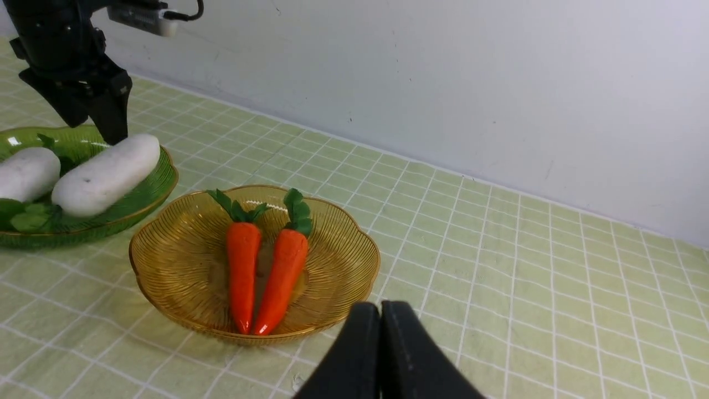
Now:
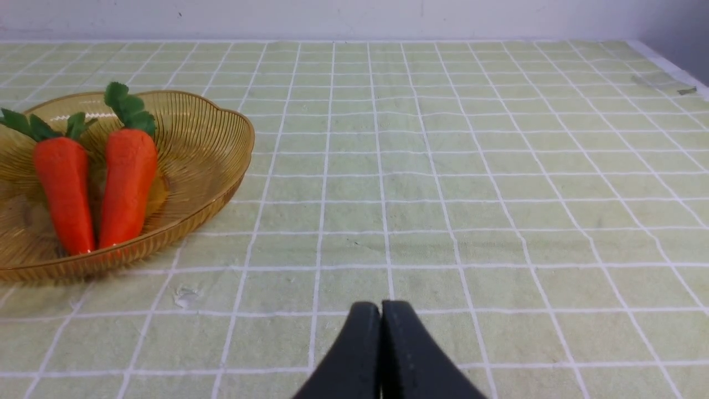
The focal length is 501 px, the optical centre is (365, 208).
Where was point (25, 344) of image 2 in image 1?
[194, 381]
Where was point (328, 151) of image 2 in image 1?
[429, 288]
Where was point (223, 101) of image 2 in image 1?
[362, 213]
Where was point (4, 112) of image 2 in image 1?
[217, 191]
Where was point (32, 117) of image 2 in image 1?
[234, 201]
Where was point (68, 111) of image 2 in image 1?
[257, 198]
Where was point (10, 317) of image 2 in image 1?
[188, 355]
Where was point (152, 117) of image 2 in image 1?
[311, 221]
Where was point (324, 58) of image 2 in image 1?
[451, 191]
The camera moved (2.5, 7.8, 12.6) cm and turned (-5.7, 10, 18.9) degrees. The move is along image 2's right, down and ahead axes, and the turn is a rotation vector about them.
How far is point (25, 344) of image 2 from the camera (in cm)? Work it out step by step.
In image 1: (194, 381)
Lens distortion: small
Corrected for the turn = (194, 381) rotated by (5.7, -10, -18.9) degrees = (161, 399)
Parallax in x = 161 - 25 = 136 px
Pixels from centre = 161 - 365 = -204 px
Depth = (focal length * move right - pixels from centre * move ahead) / parallax = (501 * 2.5 - (-204) * 12.6) / 136 = (1252.5 - (-2570.4)) / 136 = 3822.9 / 136 = 28.1 cm
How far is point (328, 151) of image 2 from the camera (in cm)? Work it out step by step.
In image 1: (429, 288)
Lens distortion: small
Corrected for the turn = (429, 288) rotated by (5.7, -10, -18.9) degrees = (356, 227)
Parallax in y = 227 - 151 = 76 px
Pixels from centre = 227 - 208 = 19 px
Depth = (focal length * move down - pixels from centre * move ahead) / parallax = (501 * 7.8 - 19 * 12.6) / 76 = (3907.8 - 239.4) / 76 = 3668.4 / 76 = 48.3 cm
